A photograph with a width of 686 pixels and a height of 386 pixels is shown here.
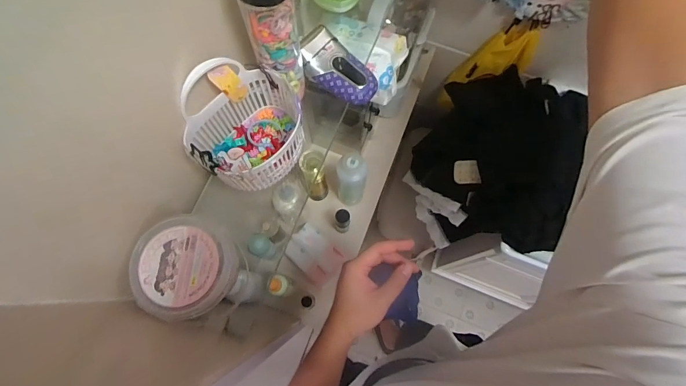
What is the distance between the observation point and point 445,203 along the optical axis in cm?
81.9

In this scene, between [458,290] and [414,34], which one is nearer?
[414,34]

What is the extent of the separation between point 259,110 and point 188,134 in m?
0.100

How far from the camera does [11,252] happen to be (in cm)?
24.1

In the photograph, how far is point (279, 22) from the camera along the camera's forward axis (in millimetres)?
332

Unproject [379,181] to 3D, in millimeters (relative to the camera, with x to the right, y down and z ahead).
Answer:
(89, -29, 876)

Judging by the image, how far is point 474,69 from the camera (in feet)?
2.918

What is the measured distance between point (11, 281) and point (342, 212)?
0.525 metres

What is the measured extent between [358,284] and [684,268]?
300 millimetres

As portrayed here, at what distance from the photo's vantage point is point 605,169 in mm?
267

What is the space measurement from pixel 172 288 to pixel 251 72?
23.0cm

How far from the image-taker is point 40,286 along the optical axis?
26.6cm

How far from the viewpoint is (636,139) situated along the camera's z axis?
0.255 meters

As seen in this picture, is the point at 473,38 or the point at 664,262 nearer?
the point at 664,262

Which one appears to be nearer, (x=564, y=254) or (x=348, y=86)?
(x=564, y=254)

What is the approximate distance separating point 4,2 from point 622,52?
0.427 m

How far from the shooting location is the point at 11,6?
0.209m

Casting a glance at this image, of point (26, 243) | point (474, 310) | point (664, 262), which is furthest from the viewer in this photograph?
point (474, 310)

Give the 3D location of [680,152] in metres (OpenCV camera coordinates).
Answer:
(0.226, -0.027, 0.238)

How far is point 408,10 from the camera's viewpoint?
76.7 cm

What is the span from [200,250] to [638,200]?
0.352 metres

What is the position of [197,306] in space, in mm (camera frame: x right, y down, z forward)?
(-132, 103, 322)

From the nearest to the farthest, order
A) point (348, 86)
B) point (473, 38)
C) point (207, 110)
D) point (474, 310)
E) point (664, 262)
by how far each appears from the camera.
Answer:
point (664, 262)
point (207, 110)
point (348, 86)
point (473, 38)
point (474, 310)
